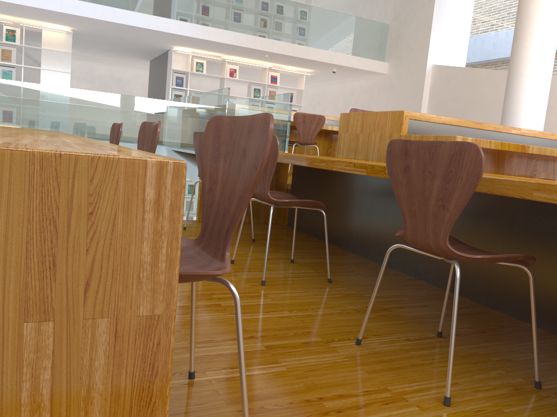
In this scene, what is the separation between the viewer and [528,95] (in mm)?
5199

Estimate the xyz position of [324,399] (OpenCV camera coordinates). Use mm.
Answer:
(117, 492, 1282)

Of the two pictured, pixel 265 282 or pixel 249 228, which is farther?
pixel 249 228

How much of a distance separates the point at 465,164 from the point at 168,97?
8812 millimetres

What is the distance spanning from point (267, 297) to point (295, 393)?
822 millimetres

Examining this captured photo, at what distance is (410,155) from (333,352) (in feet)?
2.18

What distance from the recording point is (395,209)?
2.90 m

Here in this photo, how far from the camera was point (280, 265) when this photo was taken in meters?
2.73

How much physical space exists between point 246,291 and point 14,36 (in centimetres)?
803

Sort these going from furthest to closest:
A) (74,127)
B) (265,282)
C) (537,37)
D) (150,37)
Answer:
1. (150,37)
2. (537,37)
3. (74,127)
4. (265,282)

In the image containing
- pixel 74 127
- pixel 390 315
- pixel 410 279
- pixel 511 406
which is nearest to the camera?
pixel 511 406

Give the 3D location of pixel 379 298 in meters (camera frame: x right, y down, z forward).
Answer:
(0.46, 0.41, 2.25)

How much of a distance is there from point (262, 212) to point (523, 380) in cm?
283

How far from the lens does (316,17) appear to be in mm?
9309

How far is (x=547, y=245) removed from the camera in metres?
2.03

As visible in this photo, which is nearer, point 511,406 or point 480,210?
point 511,406

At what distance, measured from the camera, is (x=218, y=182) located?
1.12 m

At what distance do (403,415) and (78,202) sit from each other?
107 cm

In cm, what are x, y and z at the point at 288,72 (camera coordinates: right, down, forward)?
(20, -288, 1055)

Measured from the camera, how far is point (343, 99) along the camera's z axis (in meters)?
11.7

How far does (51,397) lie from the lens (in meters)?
0.46

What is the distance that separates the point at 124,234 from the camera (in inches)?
18.2

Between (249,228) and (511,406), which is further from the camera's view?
(249,228)
